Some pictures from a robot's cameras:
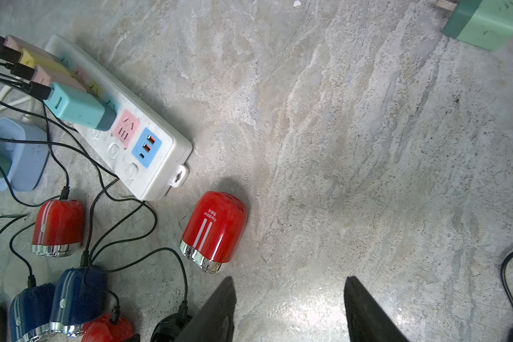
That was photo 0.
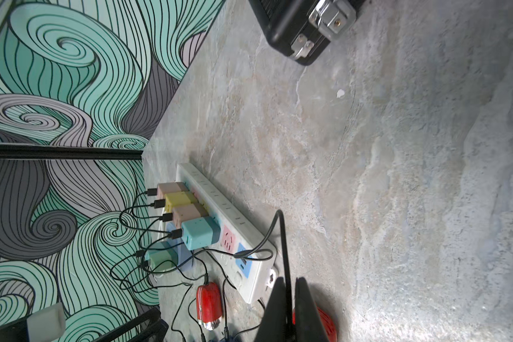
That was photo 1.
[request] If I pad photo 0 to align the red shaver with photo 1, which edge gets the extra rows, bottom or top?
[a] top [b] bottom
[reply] [a]
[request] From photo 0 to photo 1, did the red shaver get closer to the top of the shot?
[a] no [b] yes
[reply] [a]
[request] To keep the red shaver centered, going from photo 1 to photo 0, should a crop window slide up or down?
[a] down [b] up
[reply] [b]
